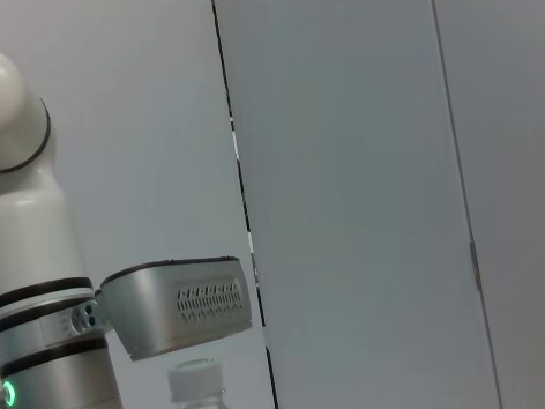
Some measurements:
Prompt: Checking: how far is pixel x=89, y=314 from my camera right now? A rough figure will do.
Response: 37 centimetres

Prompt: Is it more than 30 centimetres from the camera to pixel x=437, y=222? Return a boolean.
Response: true

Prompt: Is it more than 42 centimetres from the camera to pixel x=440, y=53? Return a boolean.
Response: true

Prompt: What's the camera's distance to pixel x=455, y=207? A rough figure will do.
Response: 68 centimetres

